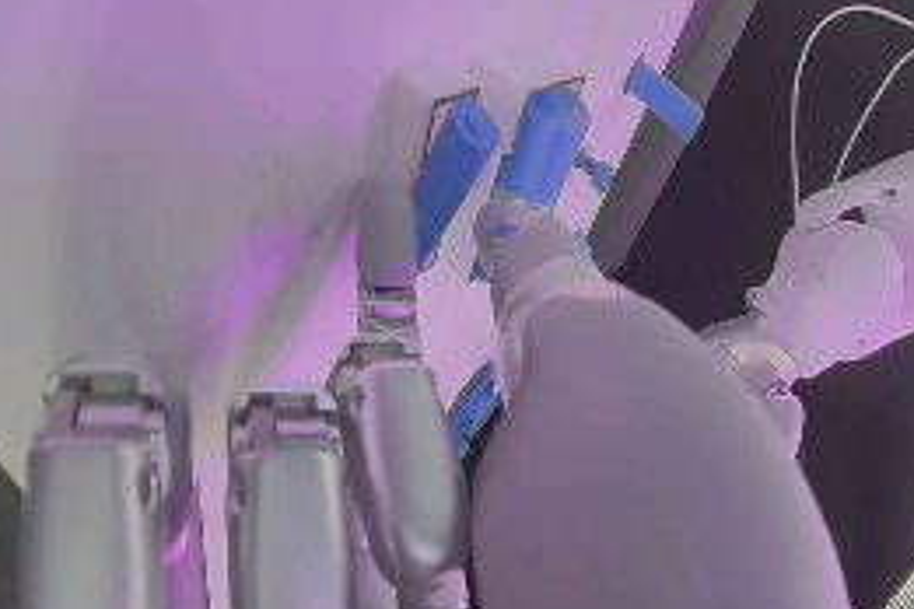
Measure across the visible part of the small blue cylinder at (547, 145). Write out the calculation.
Physical size ≈ 2.0 cm
Edges: (517, 133), (576, 156)
Apparent size = sqrt((576 - 517)^2 + (156 - 133)^2) = 63 px
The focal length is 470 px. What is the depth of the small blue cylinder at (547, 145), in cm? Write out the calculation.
Distance = focal length * physical size / apparent size = 470 * 2.0 / 63 = 14.9 cm
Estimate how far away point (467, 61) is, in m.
0.126
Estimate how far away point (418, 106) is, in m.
0.121
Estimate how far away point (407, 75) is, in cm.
11.1
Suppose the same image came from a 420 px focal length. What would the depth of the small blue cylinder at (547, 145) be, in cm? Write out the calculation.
Distance = focal length * physical size / apparent size = 420 * 2.0 / 63 = 13.3 cm
